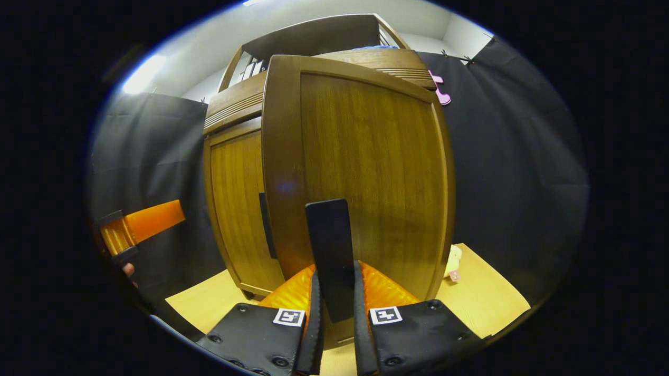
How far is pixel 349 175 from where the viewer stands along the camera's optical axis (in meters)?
0.153

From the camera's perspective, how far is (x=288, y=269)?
0.123 m

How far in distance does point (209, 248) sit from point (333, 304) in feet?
2.272

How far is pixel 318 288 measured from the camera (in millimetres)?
98

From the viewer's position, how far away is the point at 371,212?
0.531 feet

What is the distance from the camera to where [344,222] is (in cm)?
12.3

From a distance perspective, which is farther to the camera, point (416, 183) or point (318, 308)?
point (416, 183)

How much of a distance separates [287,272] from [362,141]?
0.502 ft

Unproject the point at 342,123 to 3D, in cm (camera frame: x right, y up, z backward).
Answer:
(0.7, 7.0, -15.1)

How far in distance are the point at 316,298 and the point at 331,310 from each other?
0.156 feet

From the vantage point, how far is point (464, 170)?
61.8 cm

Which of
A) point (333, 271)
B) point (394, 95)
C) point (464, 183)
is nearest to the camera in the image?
point (333, 271)

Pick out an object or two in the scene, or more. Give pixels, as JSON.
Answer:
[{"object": "light wooden floor", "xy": [487, 299]}]

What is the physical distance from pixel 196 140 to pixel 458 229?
1339 mm

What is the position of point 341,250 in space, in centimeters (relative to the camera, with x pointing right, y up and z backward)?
(0.5, -5.4, -12.0)

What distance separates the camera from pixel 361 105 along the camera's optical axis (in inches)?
6.10

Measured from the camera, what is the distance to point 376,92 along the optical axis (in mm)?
159

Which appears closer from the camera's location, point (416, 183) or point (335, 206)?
point (335, 206)
